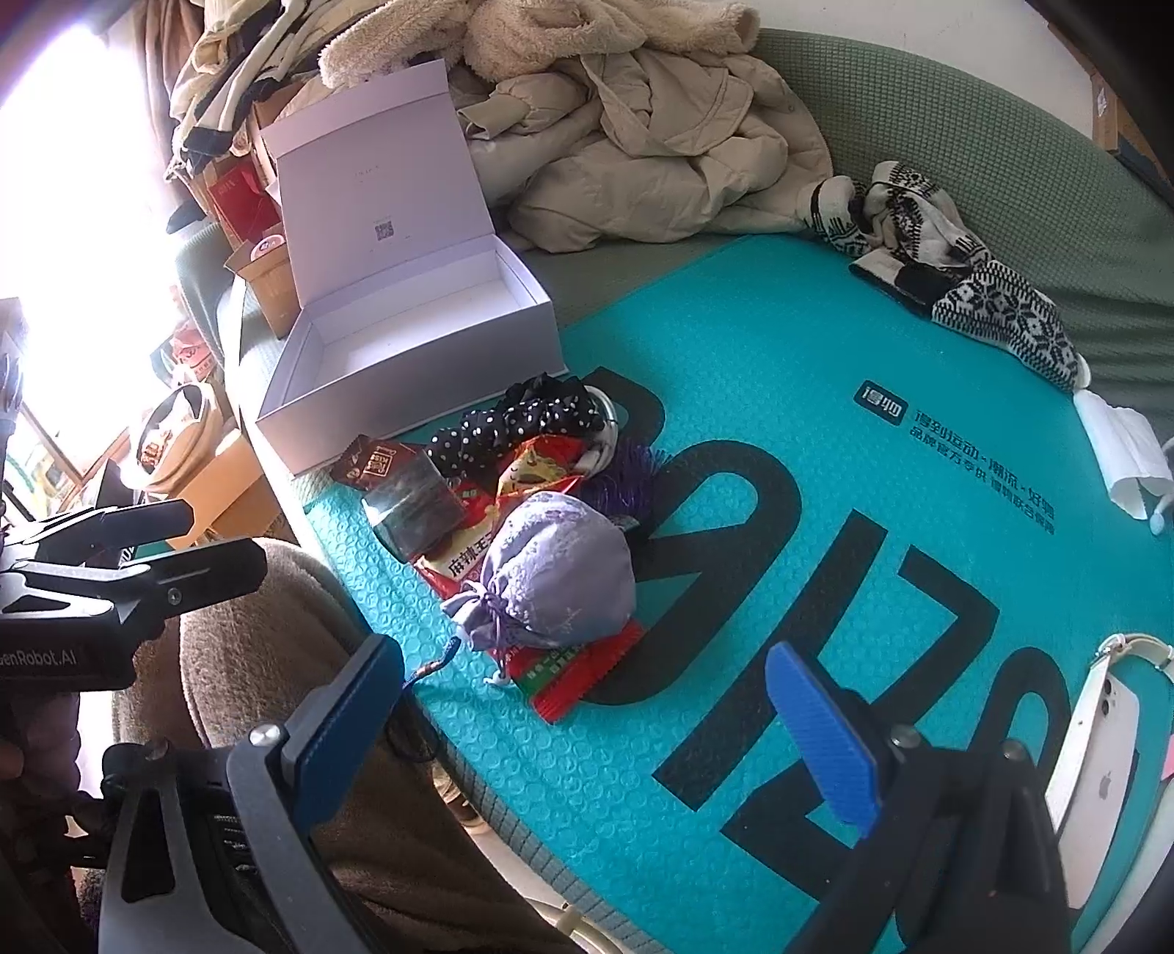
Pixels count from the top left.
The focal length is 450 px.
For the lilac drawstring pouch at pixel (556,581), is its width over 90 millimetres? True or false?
False
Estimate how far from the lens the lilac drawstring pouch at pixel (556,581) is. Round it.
17 centimetres, roughly.
